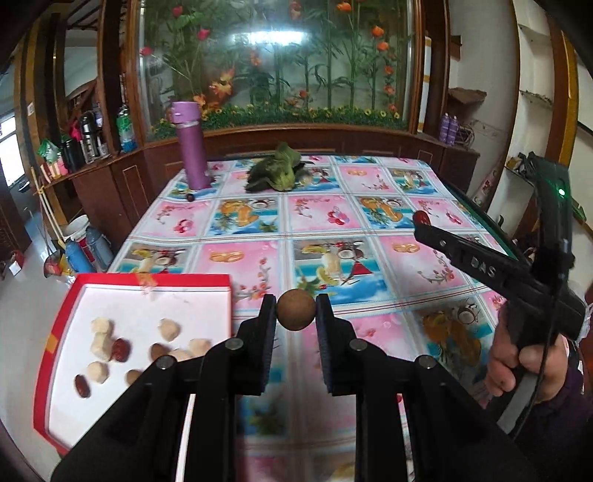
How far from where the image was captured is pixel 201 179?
19.82 inches

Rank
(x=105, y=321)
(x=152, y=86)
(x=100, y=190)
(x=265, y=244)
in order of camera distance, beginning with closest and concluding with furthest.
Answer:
(x=105, y=321) < (x=265, y=244) < (x=152, y=86) < (x=100, y=190)

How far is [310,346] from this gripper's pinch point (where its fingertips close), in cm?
12.1

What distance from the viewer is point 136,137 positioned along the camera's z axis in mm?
1055

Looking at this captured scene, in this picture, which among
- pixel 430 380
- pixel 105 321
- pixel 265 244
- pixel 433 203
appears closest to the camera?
pixel 430 380

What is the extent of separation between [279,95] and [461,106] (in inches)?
51.30

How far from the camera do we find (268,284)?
29.3 centimetres

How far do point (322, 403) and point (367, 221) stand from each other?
0.317 meters

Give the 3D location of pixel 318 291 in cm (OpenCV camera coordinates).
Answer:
(3.1, 5.9, 28.5)

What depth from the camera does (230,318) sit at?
0.790ft

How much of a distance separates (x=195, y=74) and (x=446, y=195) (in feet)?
4.488

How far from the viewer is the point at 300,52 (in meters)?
0.976

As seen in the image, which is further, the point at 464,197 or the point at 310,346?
the point at 464,197

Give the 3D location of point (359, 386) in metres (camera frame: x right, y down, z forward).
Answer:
(0.022, 0.048, 0.063)

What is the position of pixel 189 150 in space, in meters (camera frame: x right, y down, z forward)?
(-0.240, -0.215, 0.453)

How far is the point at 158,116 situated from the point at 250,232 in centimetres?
130.0

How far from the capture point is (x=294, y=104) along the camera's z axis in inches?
46.39

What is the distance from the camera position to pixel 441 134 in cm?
119.4

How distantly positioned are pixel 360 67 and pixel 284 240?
1.371 metres

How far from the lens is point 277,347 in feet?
0.734

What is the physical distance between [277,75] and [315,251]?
4.024 ft

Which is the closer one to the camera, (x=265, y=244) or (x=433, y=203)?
(x=265, y=244)

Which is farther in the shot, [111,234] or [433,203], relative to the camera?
[111,234]

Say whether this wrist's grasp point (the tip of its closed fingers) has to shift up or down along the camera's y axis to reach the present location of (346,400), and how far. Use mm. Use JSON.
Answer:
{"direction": "down", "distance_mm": 114}

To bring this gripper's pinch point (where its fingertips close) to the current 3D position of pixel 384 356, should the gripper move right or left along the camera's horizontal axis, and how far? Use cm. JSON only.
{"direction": "right", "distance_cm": 3.2}

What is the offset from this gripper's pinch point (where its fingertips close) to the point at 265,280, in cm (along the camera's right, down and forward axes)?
(-3.8, 1.3, 16.8)

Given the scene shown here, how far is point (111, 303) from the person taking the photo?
0.233 meters
